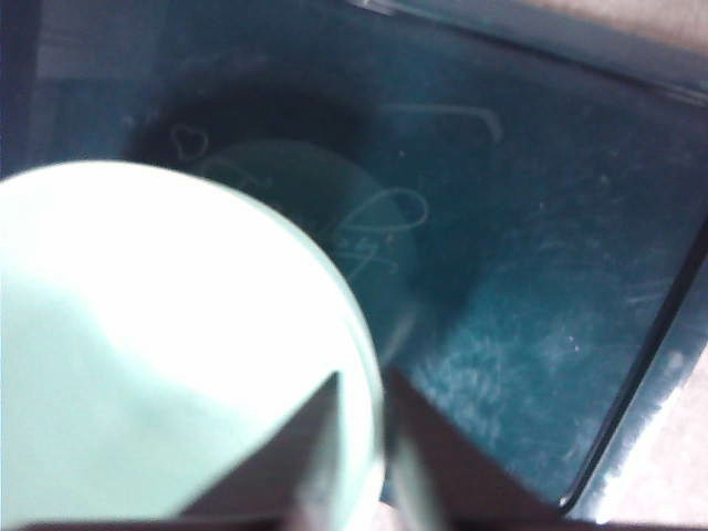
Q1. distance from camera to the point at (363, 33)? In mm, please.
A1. about 145 millimetres

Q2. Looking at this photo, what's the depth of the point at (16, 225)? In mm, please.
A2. about 123 millimetres

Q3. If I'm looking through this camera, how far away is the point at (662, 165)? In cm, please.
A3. about 14 centimetres

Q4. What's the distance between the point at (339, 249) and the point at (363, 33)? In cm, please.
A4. about 6 centimetres

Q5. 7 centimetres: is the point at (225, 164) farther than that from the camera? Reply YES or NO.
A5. YES

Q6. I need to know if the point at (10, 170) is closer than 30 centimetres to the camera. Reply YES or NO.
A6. YES

